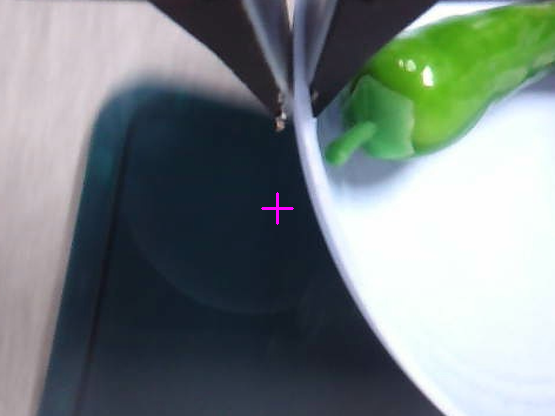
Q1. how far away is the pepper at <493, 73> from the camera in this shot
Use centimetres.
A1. 13.5 centimetres

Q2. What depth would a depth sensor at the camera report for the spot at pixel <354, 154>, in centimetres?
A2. 14.7 centimetres

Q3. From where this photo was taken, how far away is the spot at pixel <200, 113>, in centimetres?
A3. 22.6 centimetres

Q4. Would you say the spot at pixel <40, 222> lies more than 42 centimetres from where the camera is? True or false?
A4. False

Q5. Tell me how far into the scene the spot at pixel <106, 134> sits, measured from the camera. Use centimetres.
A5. 21.3 centimetres

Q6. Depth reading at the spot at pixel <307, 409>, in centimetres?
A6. 24.6 centimetres

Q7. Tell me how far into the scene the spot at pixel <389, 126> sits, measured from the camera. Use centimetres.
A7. 13.0 centimetres

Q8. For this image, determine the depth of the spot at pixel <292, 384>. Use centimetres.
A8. 24.3 centimetres

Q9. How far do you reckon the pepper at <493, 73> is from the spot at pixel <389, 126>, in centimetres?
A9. 3.2 centimetres

